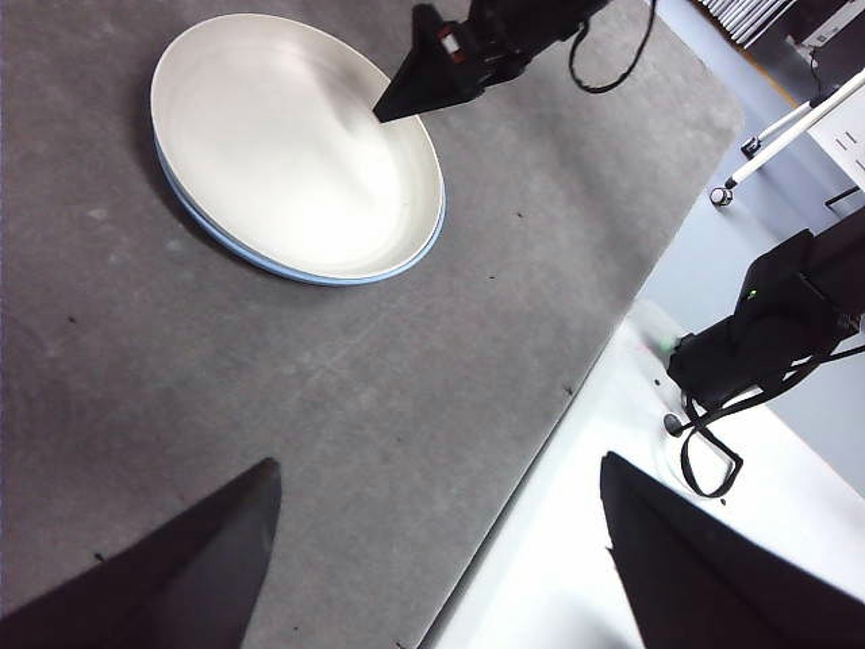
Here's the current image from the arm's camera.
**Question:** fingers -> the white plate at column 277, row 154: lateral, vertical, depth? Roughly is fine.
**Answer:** 12 cm to the left, then 3 cm up, then 34 cm forward.

